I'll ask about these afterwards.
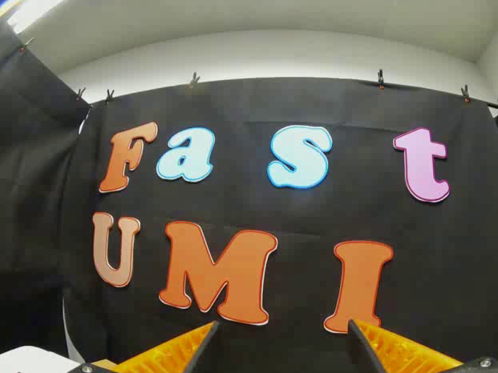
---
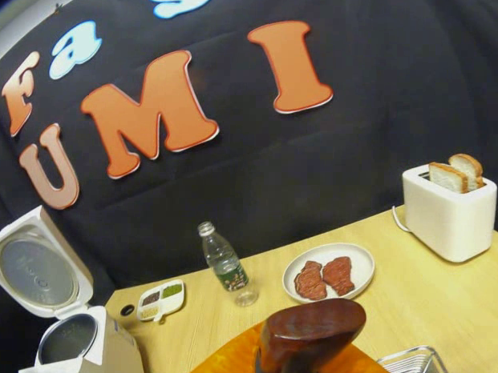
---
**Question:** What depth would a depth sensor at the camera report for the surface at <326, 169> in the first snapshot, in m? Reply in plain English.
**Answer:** 0.707 metres, roughly.

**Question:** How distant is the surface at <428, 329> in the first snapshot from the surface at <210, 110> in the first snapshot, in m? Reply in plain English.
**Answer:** Roughly 1.047 metres.

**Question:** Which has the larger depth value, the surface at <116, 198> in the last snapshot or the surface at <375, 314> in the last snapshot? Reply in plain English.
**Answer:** The farther one is the surface at <116, 198> in the last snapshot.

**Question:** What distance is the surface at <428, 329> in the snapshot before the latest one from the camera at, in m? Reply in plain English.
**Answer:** I'd say 0.454 metres.

